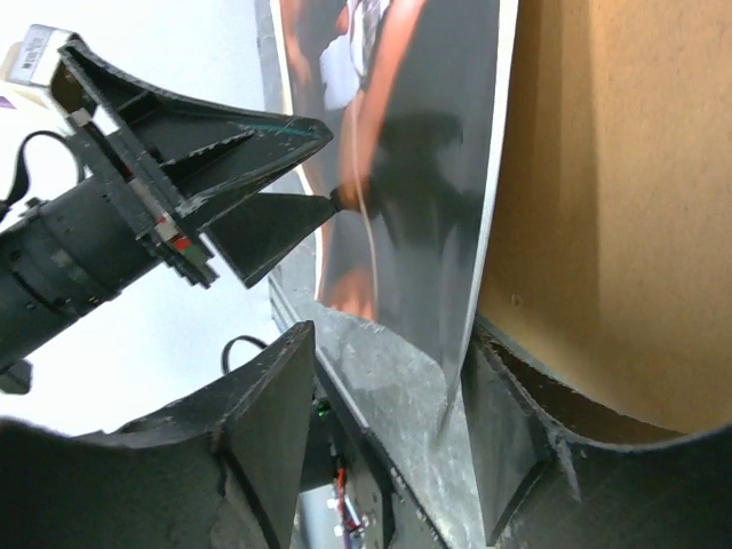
Operator: Tell me the distance from the camera to the spot at pixel (523, 355). (Unit: cm) Tell me briefly.
Robot: Its depth is about 15.4 centimetres.
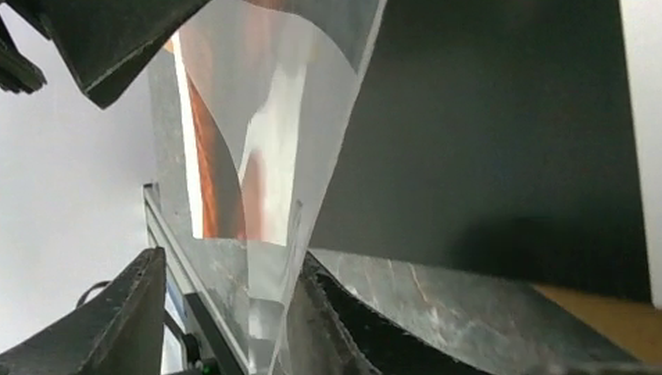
Operator: Tell me the distance from the camera to the spot at pixel (578, 22). (Unit: cm) Tell me briefly.
Robot: Its depth is about 9.7 centimetres.
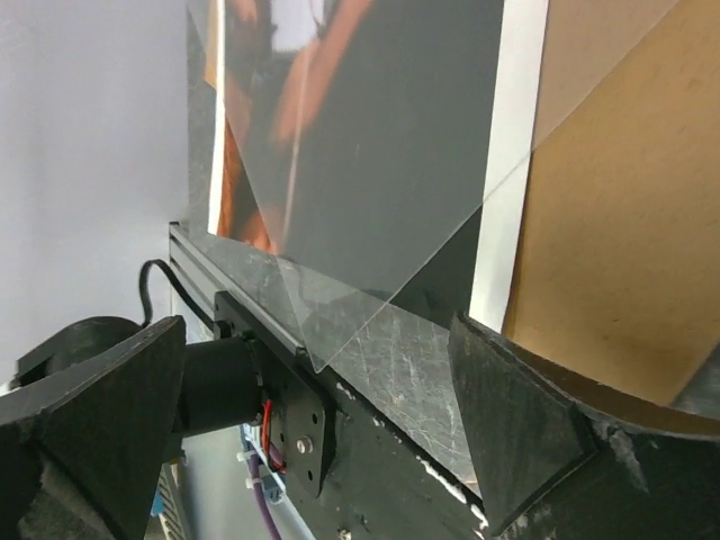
Operator: Tell me the distance from the camera to the spot at pixel (406, 363). (Unit: cm) Tell me briefly.
Robot: Its depth is about 22.0 centimetres.
